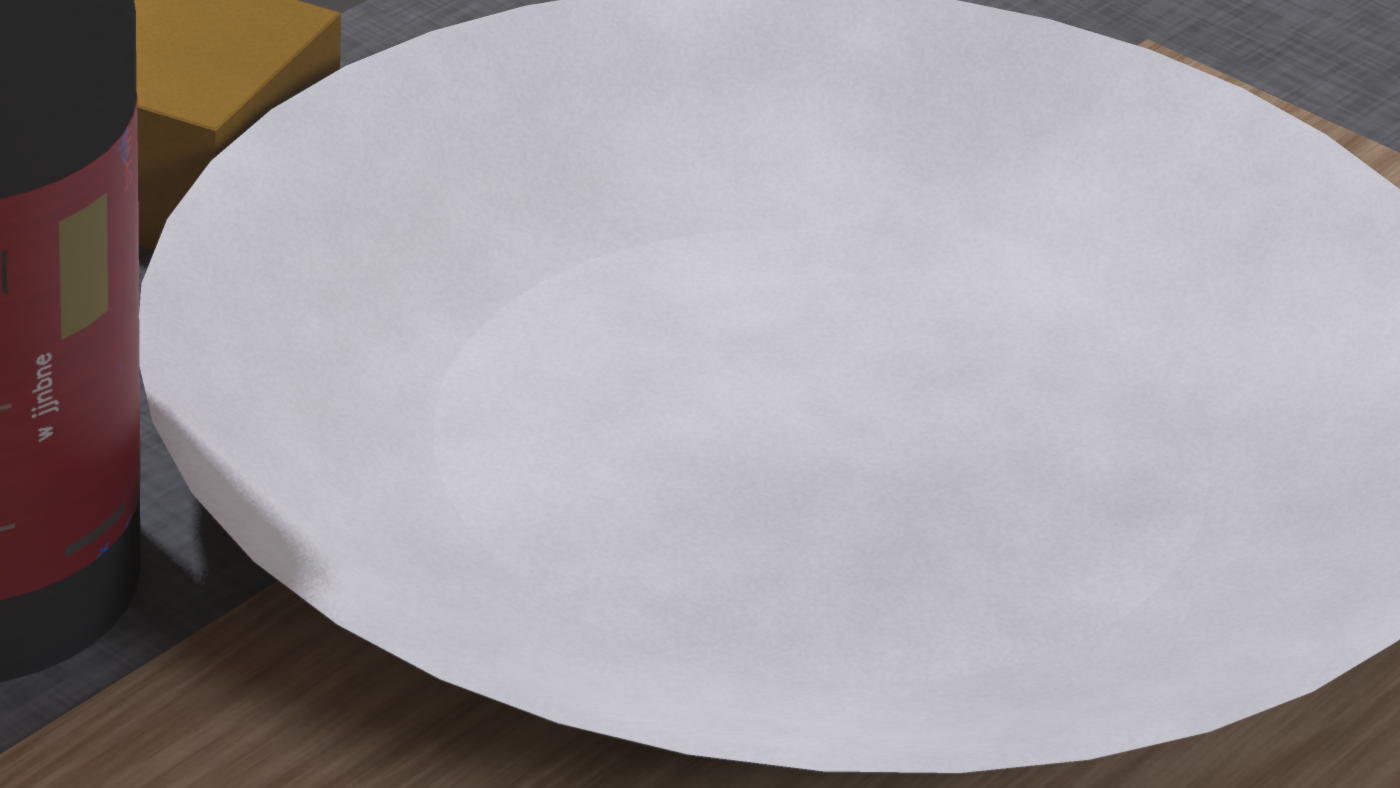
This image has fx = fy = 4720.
> Which one is closer to the lens, pixel (4, 399) or pixel (1045, 373), in this image?
pixel (4, 399)
> How much farther from the viewer is pixel (851, 232) than pixel (107, 188)?
roughly 13.4 centimetres
> Assess if pixel (324, 0) is at a larger distance from the camera than pixel (297, 59).
yes
> Between the plate at pixel (802, 378) and pixel (107, 188), what's the distance?
roughly 14.1 centimetres
> Along the viewing direction, how far away is the plate at pixel (802, 378)?
roughly 74.7 centimetres
> Is the gap between the camera and pixel (1397, 608) smaller than 30 centimetres?
no
